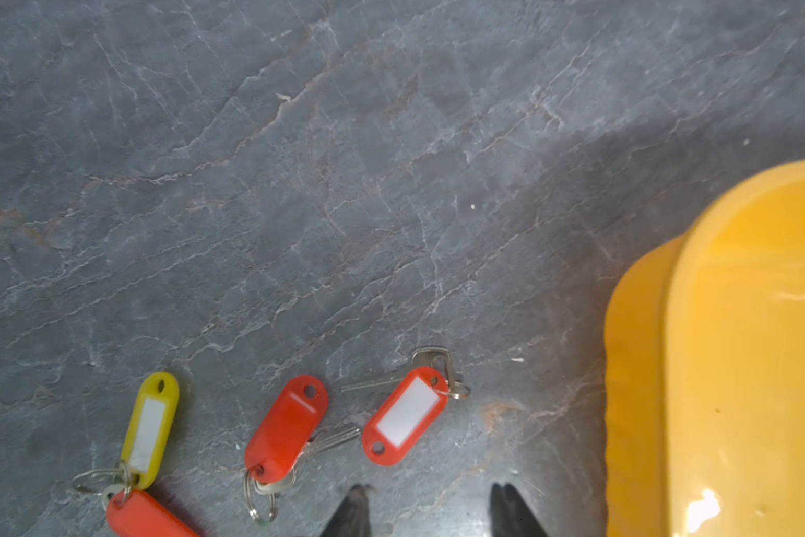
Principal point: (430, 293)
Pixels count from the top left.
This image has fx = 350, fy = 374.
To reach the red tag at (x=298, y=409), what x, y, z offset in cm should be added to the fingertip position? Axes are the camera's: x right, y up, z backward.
-6.0, 0.3, -6.6

